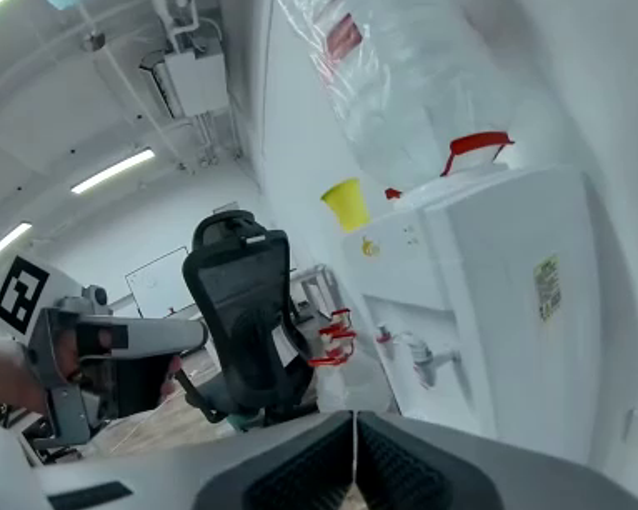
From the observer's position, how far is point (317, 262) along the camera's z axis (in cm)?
223.5

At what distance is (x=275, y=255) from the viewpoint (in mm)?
1080

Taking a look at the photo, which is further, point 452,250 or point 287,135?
point 287,135

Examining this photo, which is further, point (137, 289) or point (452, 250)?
point (137, 289)

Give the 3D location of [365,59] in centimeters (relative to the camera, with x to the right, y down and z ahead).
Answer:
(5.1, -25.2, 27.8)

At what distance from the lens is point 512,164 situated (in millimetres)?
251

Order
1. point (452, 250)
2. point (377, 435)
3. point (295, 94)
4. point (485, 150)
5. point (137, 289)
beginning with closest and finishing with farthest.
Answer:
point (377, 435), point (452, 250), point (485, 150), point (295, 94), point (137, 289)

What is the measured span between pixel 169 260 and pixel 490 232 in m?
4.51

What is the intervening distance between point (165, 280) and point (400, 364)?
4316 mm

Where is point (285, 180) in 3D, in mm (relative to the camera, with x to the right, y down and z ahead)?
(-307, -671, 2265)

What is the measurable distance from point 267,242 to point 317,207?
71.2cm

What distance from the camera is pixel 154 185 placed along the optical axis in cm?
409.0

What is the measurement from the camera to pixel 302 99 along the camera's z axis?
3.938 feet

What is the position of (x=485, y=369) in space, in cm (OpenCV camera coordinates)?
(15.3, 10.5, 18.5)

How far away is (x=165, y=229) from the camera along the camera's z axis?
4.06m

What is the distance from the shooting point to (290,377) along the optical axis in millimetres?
959

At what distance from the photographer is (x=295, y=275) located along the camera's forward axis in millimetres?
1813

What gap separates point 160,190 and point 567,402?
203.88 inches

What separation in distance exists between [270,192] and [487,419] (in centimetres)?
342.6

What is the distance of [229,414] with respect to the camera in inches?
35.44

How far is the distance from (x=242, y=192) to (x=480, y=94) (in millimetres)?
4579

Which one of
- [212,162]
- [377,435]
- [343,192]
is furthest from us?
[212,162]

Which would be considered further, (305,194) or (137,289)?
(137,289)
